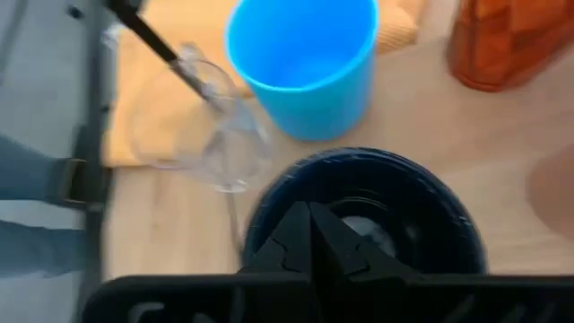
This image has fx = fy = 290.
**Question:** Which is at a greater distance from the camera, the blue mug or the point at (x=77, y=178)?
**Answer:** the point at (x=77, y=178)

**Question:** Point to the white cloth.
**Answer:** white cloth not visible

